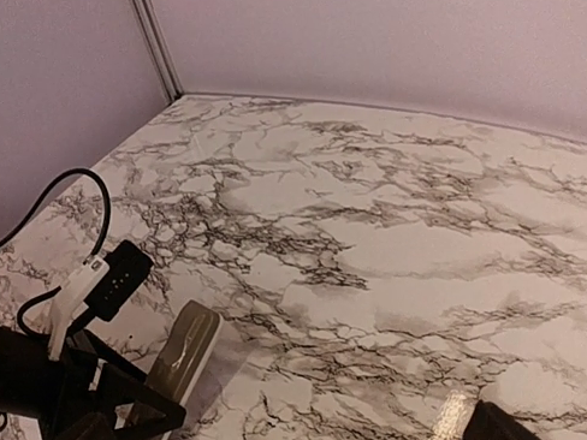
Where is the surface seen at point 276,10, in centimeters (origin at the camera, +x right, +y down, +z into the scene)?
(-2.7, -34.8, 62.9)

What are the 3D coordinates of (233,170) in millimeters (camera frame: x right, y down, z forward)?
(-81, -68, 563)

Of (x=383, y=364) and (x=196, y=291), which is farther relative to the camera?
(x=196, y=291)

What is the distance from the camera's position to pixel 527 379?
0.269 meters

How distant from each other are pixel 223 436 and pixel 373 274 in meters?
0.197

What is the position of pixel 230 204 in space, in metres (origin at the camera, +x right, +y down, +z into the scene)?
(-0.077, -0.018, 0.505)

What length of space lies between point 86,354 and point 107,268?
0.057 meters

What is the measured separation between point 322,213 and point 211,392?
0.748 ft

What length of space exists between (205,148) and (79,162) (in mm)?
304

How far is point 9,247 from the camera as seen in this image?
55.7cm

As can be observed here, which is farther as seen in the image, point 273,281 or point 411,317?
point 273,281

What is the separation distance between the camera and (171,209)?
52.6cm

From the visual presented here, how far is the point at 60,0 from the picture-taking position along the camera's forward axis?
24.05 inches

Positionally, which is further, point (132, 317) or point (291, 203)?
point (291, 203)

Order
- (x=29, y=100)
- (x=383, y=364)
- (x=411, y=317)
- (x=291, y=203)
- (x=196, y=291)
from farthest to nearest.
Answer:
(x=29, y=100), (x=291, y=203), (x=196, y=291), (x=411, y=317), (x=383, y=364)

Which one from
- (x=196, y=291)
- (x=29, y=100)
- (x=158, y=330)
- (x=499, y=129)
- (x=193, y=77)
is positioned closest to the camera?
(x=158, y=330)

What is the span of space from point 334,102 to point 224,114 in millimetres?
193

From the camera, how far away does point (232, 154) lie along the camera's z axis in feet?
1.953

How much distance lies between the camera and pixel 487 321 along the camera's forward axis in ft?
1.039

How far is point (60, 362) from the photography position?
0.731ft

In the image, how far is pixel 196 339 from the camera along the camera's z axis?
0.295 m

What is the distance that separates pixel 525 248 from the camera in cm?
36.2

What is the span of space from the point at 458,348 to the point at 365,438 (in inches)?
4.12
